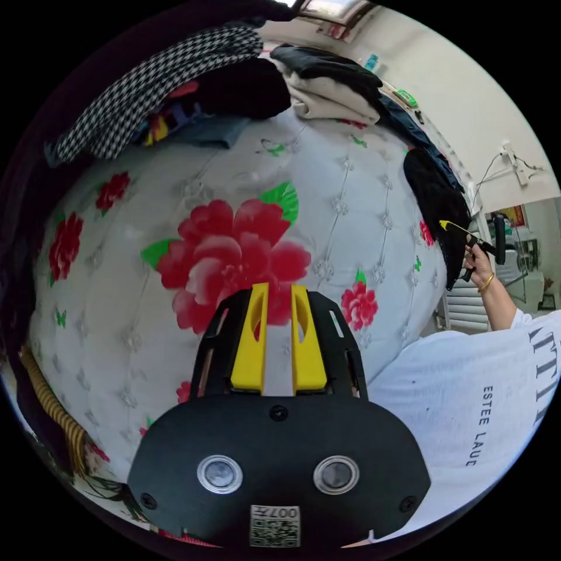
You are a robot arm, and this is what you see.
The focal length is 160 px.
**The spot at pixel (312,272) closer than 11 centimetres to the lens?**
No

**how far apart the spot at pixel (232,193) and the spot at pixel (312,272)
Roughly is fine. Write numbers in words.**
Seventeen centimetres

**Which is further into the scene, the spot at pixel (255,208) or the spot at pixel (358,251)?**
The spot at pixel (358,251)

